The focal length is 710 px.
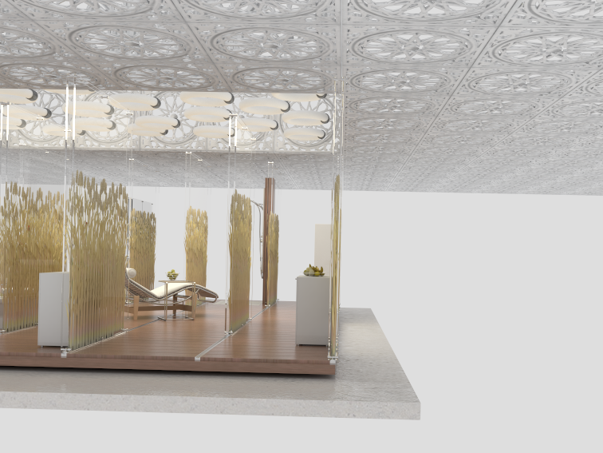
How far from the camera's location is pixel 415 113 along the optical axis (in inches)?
357

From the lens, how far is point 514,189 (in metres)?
18.7

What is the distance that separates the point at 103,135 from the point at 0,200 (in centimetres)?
157

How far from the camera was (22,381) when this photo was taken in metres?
6.06

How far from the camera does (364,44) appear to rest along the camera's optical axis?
6.16m

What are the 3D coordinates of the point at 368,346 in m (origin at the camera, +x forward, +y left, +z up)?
(8.79, -0.84, -1.50)

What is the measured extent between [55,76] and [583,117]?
6.37 m

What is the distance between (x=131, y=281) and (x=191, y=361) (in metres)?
3.68

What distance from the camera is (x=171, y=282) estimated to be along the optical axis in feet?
32.5

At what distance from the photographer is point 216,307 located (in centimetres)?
1228

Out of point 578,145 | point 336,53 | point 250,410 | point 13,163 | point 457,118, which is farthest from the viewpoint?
point 578,145

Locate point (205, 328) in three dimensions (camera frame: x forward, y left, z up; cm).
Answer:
(894, 121, -129)

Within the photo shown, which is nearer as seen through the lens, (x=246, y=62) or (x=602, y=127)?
(x=246, y=62)

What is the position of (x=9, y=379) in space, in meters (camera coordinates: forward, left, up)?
(6.16, 2.53, -1.32)

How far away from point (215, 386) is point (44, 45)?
11.2 ft

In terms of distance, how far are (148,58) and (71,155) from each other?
1.18 metres

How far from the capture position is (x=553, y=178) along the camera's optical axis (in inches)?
624

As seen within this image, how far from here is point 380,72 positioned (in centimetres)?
708

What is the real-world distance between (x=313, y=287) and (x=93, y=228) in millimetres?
2332

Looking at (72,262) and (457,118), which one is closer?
(72,262)

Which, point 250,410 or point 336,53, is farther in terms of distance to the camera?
point 336,53

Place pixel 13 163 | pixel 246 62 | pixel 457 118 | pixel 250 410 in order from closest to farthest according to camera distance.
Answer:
pixel 250 410 < pixel 246 62 < pixel 13 163 < pixel 457 118

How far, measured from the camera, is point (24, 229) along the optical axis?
8.49 m
